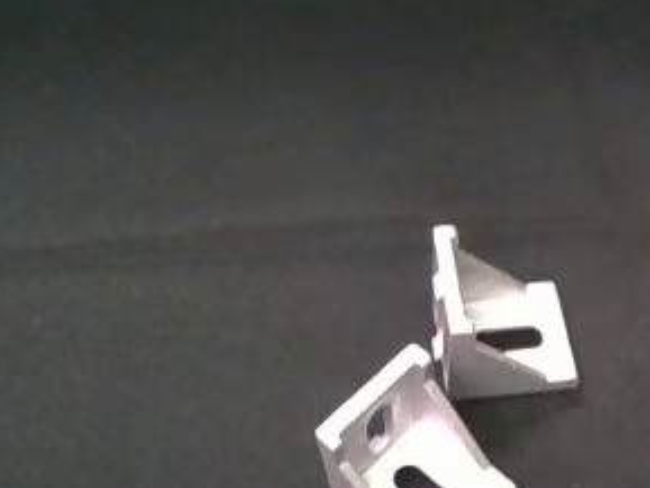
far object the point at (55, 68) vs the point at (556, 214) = The point at (55, 68)
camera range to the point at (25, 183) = 0.327 m
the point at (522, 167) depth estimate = 0.313 m
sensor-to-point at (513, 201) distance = 0.304 m
